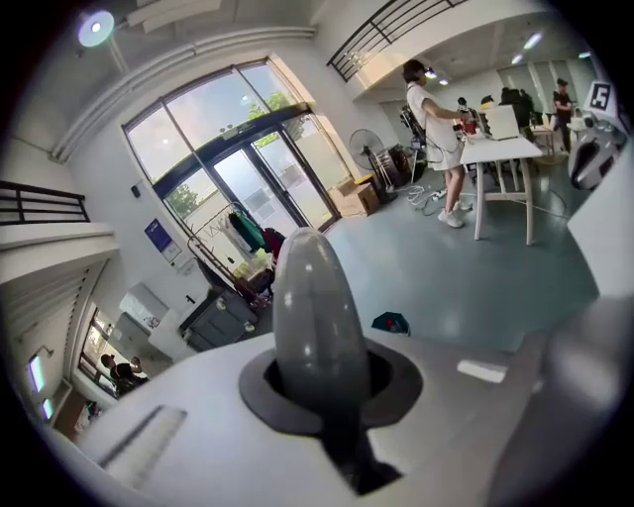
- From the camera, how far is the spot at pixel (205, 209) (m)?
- 2.005 meters
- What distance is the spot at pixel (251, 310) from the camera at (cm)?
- 191.7 centimeters
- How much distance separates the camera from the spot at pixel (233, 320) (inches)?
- 70.0 inches
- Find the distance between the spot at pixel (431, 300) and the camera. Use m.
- 0.919 meters
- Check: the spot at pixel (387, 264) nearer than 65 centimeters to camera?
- No
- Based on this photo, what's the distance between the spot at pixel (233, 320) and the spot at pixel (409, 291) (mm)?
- 2120 millimeters
